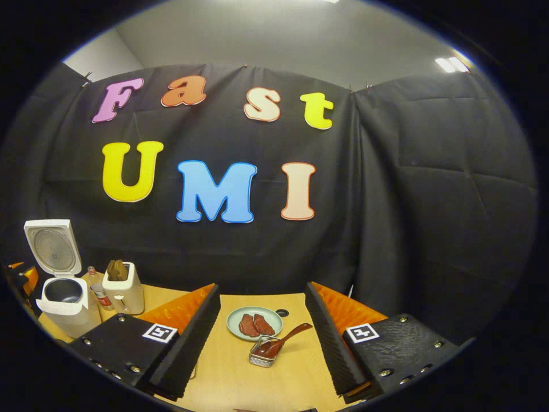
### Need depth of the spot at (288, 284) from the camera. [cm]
87.2 centimetres

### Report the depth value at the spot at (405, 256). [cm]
63.8 centimetres

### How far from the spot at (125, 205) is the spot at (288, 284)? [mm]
903 millimetres

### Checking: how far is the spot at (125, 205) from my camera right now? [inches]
24.3 inches

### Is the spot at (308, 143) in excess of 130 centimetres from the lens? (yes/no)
no

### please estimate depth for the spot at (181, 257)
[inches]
28.7 inches

